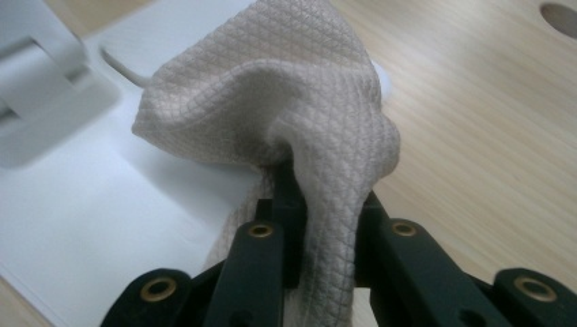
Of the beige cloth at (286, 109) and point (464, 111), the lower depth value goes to the beige cloth at (286, 109).
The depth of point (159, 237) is 4 inches.
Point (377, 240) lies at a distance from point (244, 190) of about 2 inches.
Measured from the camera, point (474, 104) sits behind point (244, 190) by 3 inches.
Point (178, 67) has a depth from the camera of 3 inches.
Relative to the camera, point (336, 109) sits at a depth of 3 inches.
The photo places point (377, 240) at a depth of 3 inches.
